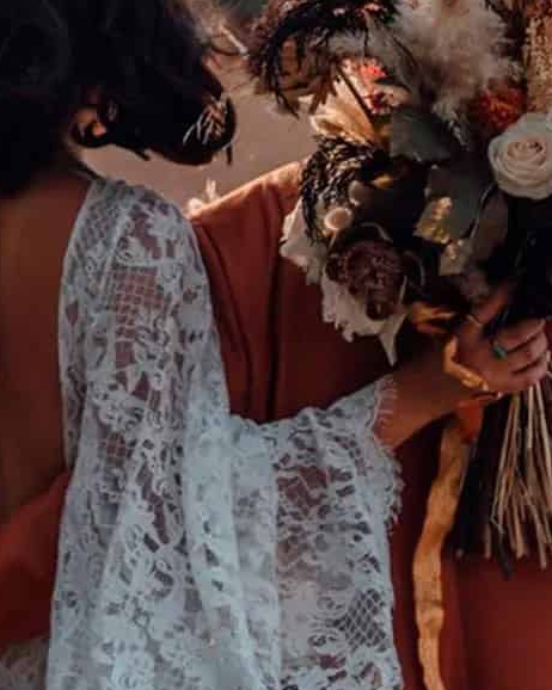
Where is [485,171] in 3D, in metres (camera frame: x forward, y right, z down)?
(2.48, 0.22, -0.18)

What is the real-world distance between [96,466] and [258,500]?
0.18 metres

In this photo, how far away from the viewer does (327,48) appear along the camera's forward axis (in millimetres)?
2570

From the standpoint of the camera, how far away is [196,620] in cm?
258

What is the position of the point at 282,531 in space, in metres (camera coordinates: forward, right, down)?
(2.63, 0.01, 0.20)

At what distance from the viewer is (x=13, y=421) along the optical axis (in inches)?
103

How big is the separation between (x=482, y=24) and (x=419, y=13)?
2.6 inches

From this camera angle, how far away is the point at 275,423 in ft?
8.74

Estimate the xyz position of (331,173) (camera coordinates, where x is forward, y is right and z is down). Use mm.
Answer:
(2552, 59, -183)

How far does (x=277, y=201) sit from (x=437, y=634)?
52cm

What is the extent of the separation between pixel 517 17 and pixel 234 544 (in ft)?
2.09

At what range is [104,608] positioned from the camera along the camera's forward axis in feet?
8.37

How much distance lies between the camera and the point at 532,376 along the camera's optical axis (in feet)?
8.36

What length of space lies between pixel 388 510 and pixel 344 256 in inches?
12.0

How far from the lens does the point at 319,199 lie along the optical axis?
2545mm

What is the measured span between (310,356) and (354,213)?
25 cm

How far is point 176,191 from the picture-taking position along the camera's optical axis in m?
17.8

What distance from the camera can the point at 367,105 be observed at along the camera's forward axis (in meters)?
2.56
